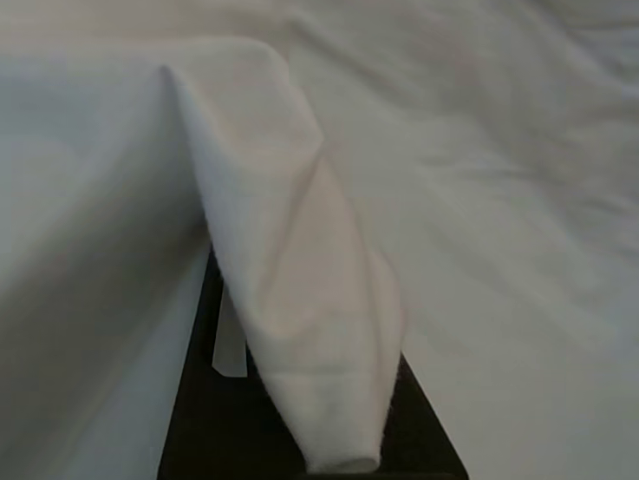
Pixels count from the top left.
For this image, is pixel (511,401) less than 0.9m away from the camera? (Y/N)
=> Y.
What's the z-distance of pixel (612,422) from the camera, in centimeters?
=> 44.7cm.
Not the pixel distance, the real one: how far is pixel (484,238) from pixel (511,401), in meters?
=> 0.125m.
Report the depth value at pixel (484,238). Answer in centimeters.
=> 47.1cm.
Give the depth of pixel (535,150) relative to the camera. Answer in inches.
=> 19.4in.
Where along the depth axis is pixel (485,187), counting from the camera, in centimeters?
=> 48.1cm.
